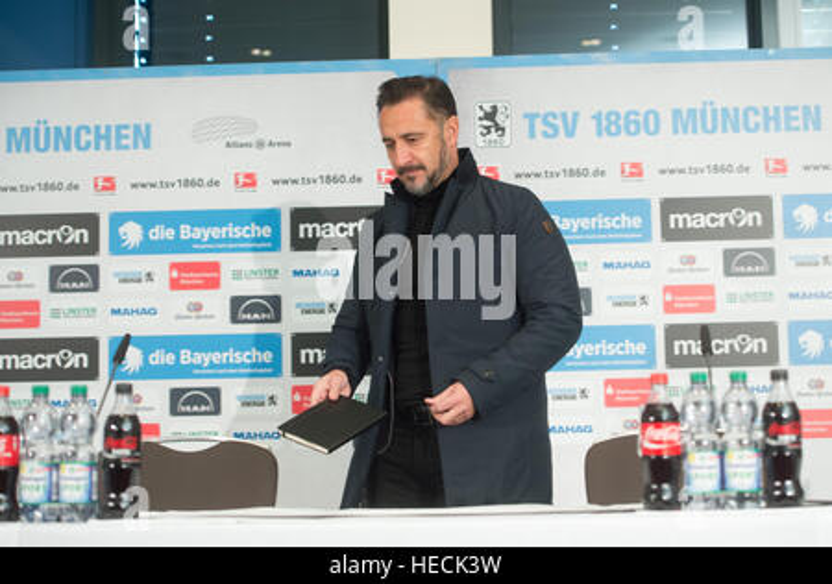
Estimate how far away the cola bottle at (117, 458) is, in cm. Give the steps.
Edges: (123, 382), (116, 519)
Actual size parallel to the image plane: about 26.6 cm
Size in pixels = sqrt((123 - 116)^2 + (519 - 382)^2) = 137 px
Focal length: about 910 px
Depth = focal length * actual size / size in pixels = 910 * 26.6 / 137 = 176.7 cm
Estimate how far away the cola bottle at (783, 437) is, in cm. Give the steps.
Edges: (780, 368), (784, 507)
Actual size parallel to the image plane: about 25.8 cm
Size in pixels = sqrt((784 - 780)^2 + (507 - 368)^2) = 139 px
Depth = focal length * actual size / size in pixels = 910 * 25.8 / 139 = 168.9 cm
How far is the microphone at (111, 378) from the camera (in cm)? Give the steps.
Edges: (131, 334), (95, 414)
Actual size parallel to the image plane: about 18.8 cm
Size in pixels = sqrt((131 - 95)^2 + (414 - 334)^2) = 88 px
Depth = focal length * actual size / size in pixels = 910 * 18.8 / 88 = 194.4 cm
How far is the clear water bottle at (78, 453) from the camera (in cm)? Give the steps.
Edges: (76, 385), (76, 521)
Actual size parallel to the image plane: about 24.2 cm
Size in pixels = 521 - 385 = 136 px
Depth = focal length * actual size / size in pixels = 910 * 24.2 / 136 = 161.9 cm
